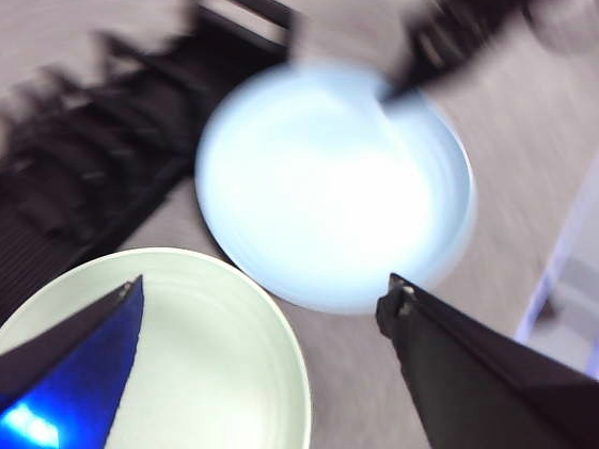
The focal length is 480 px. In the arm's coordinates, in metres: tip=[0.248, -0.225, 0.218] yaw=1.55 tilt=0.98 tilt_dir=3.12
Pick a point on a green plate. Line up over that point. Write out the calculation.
Green plate: at (218, 380)
Going straight down, the gripper lands at: (272, 446)
Gap right in the picture ≈ -0.009 m
Gap up in the picture ≈ -0.025 m (as if seen from straight overhead; perspective puts the point's pixel above the landing spot)
Picture right, in the arm's axes = (cos(yaw), sin(yaw)) = (cos(1.55), sin(1.55)) = (0.021, 1.000)
Picture up, in the arm's axes = (-sin(yaw), cos(yaw)) = (-1.000, 0.021)
Move = gap right × picture right + gap up × picture up = -0.009 × (0.021, 1.000) + (-0.025) × (-1.000, 0.021) = (0.025, -0.010) m
Target = tip + move = (0.248, -0.225) + (0.025, -0.010) = (0.273, -0.235) m
Length of the move = √(0.025² + (-0.010)²) = 0.027 m
Lined up already (within 0.02 m)? 0.027 ≥ 0.02, so no
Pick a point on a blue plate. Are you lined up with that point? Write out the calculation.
Blue plate: at (329, 192)
Going straight down, the gripper lands at: (272, 446)
Gap right in the picture ≈ 0.048 m
Gap up in the picture ≈ 0.181 m
Picture right, in the arm's axes = (cos(yaw), sin(yaw)) = (cos(1.55), sin(1.55)) = (0.021, 1.000)
Picture up, in the arm's axes = (-sin(yaw), cos(yaw)) = (-1.000, 0.021)
Move = gap right × picture right + gap up × picture up = 0.048 × (0.021, 1.000) + 0.181 × (-1.000, 0.021) = (-0.180, 0.052) m
Target = tip + move = (0.248, -0.225) + (-0.180, 0.052) = (0.068, -0.173) m
Length of the move = √((-0.180)² + 0.052²) = 0.187 m
Lined up (within 0.02 m)? 0.187 ≥ 0.02, so no
